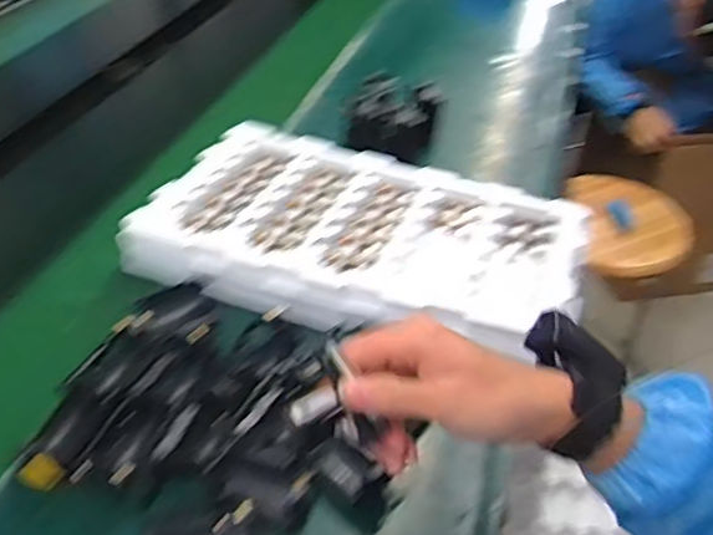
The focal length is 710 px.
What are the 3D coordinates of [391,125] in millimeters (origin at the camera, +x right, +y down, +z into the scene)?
(43, -177, 878)

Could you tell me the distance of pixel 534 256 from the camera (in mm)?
706

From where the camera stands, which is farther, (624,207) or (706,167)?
(706,167)

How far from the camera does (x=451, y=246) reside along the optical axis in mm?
712

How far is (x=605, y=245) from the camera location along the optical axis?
1.232 metres

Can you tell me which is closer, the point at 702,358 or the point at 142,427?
the point at 142,427

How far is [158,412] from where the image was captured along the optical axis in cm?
55.4

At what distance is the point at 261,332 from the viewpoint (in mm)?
637

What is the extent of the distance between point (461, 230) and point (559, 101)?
400mm

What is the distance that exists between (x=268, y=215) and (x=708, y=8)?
104.0cm

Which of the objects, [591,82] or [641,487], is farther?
[591,82]

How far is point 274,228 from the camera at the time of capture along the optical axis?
0.722 m

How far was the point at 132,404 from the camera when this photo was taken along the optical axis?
0.552 meters

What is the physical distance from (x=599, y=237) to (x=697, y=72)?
0.500 meters

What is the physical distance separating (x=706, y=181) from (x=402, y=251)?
130.1 centimetres

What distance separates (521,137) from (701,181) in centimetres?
90.3

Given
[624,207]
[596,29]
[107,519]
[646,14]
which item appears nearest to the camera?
[107,519]

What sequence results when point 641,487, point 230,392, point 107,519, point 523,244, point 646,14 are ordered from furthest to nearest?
point 646,14
point 523,244
point 230,392
point 107,519
point 641,487

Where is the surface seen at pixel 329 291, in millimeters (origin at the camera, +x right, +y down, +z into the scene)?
(-25, 22, 650)

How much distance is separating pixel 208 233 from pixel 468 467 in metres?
0.336

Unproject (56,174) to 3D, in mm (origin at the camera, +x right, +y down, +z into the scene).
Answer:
(-459, -142, 1110)

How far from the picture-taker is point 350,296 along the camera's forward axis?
0.644 meters

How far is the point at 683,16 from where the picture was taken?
137.4 cm
